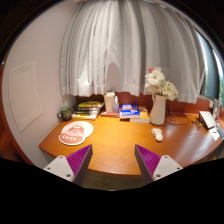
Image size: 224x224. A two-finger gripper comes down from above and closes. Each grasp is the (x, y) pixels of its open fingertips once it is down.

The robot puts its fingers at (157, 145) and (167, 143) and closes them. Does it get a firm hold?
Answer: No

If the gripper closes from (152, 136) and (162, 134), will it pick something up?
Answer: Yes

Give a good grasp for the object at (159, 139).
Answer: [[151, 136], [163, 135]]

